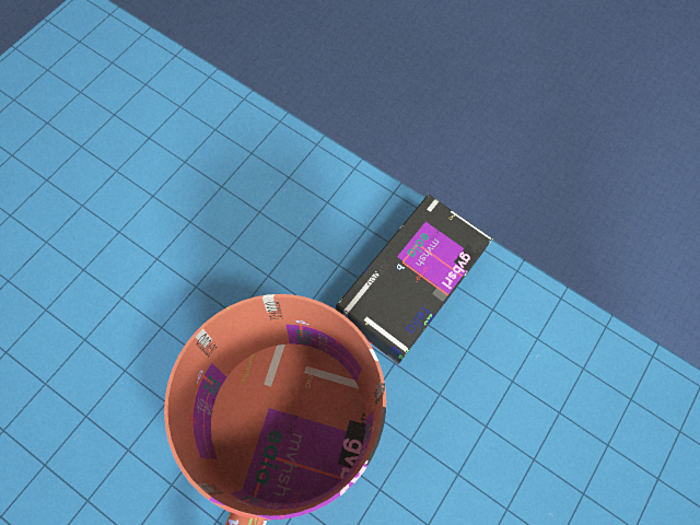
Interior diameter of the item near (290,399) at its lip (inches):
2.9 inches
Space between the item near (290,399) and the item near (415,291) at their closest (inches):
0.6 inches
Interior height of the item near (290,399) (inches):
2.8 inches
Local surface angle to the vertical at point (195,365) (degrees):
0°
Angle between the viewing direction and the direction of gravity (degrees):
21°
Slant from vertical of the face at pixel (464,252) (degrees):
90°
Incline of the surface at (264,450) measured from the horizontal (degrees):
0°
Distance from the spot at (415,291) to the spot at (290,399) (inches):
3.0 inches
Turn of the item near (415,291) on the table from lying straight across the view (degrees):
52°
